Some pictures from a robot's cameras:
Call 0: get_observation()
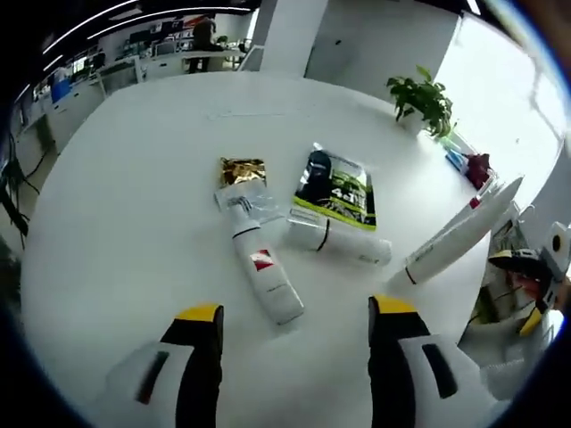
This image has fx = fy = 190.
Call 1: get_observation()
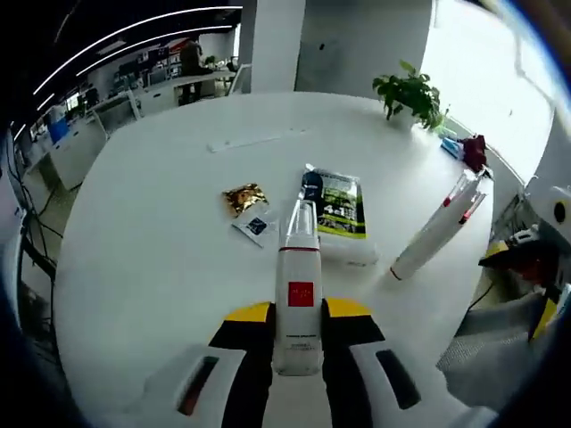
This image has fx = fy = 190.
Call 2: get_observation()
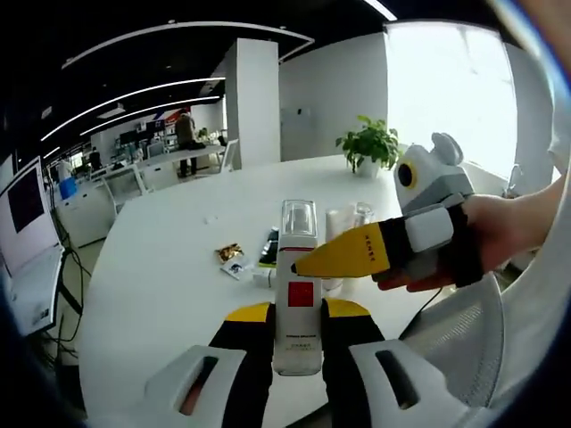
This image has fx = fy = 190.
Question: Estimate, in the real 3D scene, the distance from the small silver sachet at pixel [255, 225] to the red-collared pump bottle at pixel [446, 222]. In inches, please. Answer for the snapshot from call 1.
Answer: 9.4in

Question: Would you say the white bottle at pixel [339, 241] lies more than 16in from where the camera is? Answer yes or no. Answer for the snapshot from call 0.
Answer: No

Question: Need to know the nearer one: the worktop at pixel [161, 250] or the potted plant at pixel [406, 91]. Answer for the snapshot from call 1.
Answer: The worktop

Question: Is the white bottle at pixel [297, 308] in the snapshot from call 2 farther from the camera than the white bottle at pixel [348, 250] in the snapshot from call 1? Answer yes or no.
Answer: No

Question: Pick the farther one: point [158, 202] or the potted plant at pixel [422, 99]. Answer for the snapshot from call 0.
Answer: The potted plant at pixel [422, 99]

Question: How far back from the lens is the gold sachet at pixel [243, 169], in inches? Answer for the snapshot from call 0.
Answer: 9.9in

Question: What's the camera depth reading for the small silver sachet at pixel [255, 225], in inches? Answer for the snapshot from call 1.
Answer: 10.7in

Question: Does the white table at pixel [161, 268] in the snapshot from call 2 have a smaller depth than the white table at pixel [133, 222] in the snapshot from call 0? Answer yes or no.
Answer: No

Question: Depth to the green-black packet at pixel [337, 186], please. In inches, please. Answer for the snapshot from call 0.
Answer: 10.6in

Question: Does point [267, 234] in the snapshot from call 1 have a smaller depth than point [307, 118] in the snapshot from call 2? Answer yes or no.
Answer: Yes

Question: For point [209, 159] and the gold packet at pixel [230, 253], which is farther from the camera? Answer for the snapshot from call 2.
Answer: Point [209, 159]

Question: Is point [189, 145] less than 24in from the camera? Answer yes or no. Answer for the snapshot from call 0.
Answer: Yes

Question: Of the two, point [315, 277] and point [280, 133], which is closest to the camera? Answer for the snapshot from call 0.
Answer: Point [315, 277]

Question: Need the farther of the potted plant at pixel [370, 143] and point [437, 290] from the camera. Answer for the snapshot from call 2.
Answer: The potted plant at pixel [370, 143]

